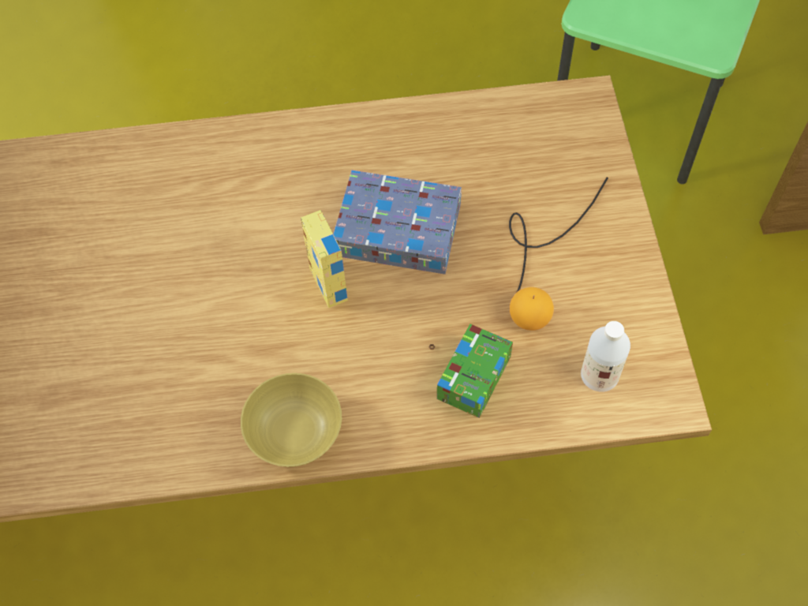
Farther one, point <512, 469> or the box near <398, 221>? point <512, 469>
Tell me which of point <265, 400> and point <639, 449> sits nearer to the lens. point <265, 400>
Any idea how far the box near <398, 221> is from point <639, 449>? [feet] about 3 feet
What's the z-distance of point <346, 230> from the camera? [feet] about 7 feet
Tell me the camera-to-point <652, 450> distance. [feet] about 8 feet
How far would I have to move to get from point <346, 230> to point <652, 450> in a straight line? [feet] about 3 feet
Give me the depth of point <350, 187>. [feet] about 7 feet
